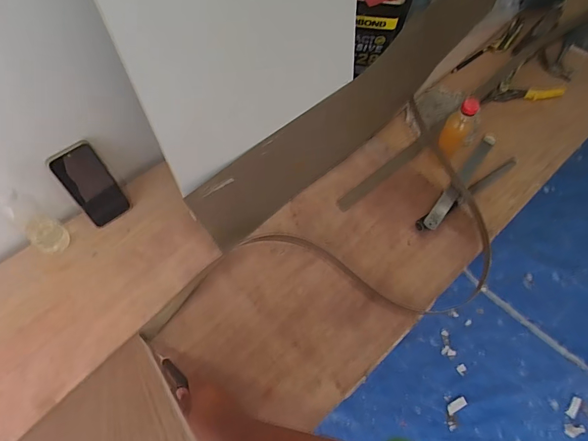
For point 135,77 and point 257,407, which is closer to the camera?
point 135,77

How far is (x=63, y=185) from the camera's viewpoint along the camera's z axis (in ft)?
2.359

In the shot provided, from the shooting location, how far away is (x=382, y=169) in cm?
89.8

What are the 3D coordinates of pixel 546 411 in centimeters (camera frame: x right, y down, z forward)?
(75.3, 56.9, 119.7)

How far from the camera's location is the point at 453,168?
0.858m

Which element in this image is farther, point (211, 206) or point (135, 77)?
point (211, 206)

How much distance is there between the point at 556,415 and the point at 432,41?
1.132 metres

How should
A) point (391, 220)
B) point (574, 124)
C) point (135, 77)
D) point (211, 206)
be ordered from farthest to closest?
point (574, 124) → point (391, 220) → point (211, 206) → point (135, 77)

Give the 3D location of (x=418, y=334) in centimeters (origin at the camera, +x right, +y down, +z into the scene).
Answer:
(40.4, 36.9, 130.9)

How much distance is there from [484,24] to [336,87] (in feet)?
1.912

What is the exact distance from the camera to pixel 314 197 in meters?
0.837

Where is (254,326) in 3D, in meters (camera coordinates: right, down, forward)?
(-0.069, 0.188, 0.711)

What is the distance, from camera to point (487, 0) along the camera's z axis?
3.574ft

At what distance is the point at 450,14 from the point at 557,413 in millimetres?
1180

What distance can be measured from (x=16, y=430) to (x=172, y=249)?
364 millimetres

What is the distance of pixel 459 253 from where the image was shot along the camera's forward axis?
80.0cm

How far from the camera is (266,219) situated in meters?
0.813

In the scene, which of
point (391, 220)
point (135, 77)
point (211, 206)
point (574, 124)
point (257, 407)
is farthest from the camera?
point (574, 124)

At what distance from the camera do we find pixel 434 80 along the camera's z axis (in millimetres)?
1018

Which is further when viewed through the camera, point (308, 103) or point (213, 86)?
point (308, 103)

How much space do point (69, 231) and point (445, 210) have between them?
2.445 ft

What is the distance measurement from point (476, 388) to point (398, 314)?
0.706 meters

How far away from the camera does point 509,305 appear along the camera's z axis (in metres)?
1.338
